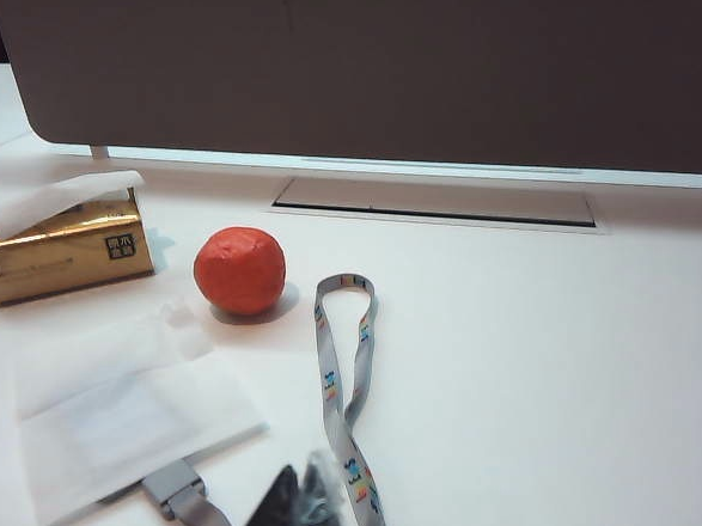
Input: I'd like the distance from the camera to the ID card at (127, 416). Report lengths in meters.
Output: 0.35 meters
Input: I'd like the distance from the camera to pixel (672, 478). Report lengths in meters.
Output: 0.31 meters
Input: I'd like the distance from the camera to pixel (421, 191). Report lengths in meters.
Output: 0.69 meters
